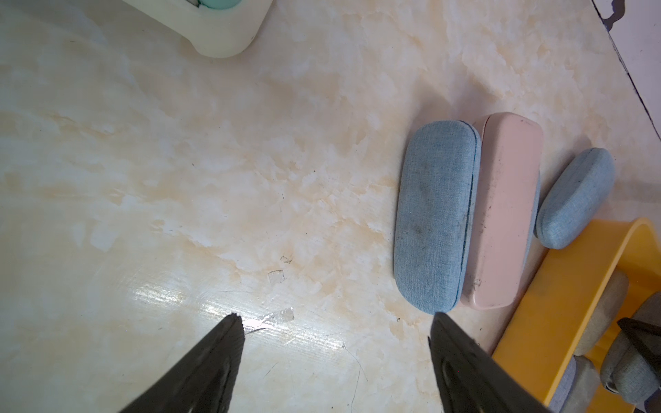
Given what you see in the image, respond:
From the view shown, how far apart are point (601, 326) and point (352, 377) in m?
0.393

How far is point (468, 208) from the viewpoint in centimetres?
18.0

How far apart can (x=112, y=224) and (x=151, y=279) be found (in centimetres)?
4.1

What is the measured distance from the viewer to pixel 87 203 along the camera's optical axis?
0.465 feet

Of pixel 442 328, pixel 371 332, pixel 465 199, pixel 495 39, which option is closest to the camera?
pixel 442 328

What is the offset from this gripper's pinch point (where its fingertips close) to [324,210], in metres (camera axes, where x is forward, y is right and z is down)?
(0.104, -0.006, -0.042)

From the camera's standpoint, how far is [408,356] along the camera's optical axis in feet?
0.835

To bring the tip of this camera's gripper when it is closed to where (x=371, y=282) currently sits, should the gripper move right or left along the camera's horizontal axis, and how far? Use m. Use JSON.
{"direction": "right", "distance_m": 0.039}

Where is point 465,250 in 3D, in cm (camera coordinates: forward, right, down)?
(18.6, 10.7, 3.8)

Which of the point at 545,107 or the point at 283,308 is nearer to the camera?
the point at 283,308

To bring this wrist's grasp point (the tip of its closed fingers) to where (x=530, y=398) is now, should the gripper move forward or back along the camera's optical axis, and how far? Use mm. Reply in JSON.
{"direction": "back", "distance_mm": 39}

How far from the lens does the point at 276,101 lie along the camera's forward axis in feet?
0.577

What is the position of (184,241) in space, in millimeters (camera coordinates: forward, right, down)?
(163, -104, 27)

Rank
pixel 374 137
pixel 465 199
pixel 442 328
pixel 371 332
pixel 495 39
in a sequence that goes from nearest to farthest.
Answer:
pixel 442 328 → pixel 465 199 → pixel 374 137 → pixel 371 332 → pixel 495 39

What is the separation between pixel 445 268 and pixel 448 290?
0.018 metres

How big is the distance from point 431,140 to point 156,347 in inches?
10.06

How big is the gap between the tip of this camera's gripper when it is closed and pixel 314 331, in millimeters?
130

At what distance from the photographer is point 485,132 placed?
19.0 centimetres

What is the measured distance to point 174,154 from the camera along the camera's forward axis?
0.510 ft

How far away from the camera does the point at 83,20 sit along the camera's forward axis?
13.2 centimetres

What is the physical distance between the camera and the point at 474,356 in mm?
70

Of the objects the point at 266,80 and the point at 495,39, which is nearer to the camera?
the point at 266,80

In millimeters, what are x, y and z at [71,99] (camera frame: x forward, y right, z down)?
(134, -152, -55)

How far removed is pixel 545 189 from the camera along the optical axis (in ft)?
1.046

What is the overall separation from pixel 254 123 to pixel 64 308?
16.2cm

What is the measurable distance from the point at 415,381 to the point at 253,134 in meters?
0.299

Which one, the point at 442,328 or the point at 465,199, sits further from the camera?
the point at 465,199
